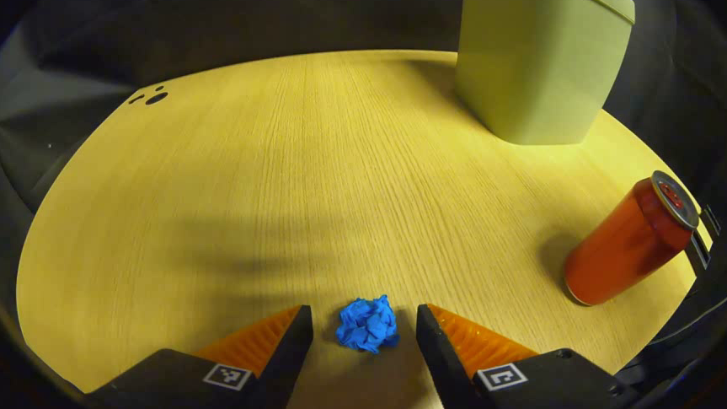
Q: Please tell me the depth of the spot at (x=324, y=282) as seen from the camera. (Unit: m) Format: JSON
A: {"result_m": 0.167}
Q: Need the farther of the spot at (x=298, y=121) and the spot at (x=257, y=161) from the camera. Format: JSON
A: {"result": "spot at (x=298, y=121)"}
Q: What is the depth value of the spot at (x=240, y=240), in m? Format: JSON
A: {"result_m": 0.184}
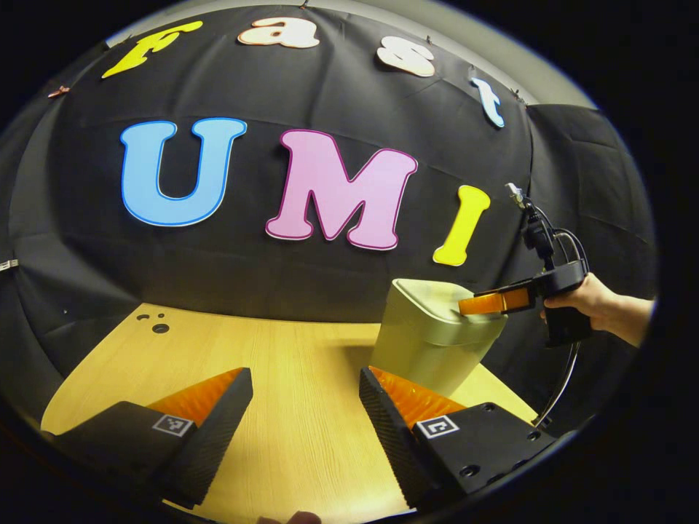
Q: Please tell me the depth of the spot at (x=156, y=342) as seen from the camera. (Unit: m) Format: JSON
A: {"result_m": 0.387}
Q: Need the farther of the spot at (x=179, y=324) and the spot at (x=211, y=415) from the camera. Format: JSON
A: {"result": "spot at (x=179, y=324)"}
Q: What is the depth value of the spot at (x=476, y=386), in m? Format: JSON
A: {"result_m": 0.493}
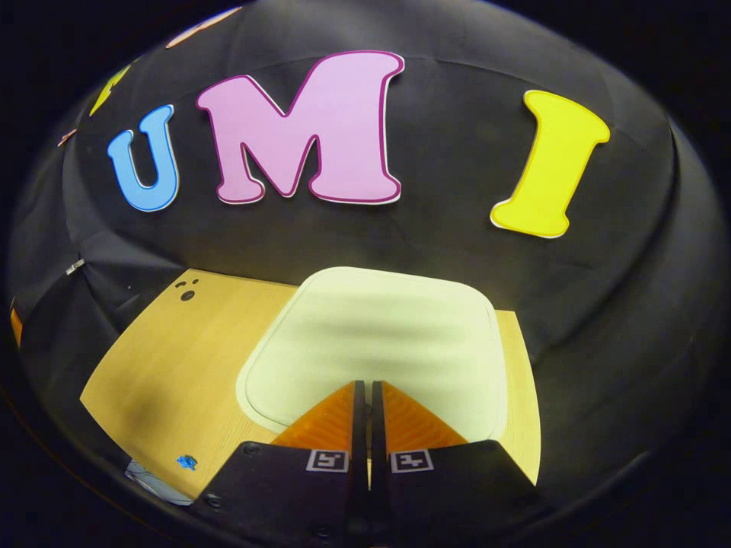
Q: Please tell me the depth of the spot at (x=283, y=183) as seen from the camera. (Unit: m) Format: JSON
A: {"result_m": 0.144}
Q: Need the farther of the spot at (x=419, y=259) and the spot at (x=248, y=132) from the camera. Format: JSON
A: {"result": "spot at (x=419, y=259)"}
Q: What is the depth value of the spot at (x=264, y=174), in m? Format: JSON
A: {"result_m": 0.140}
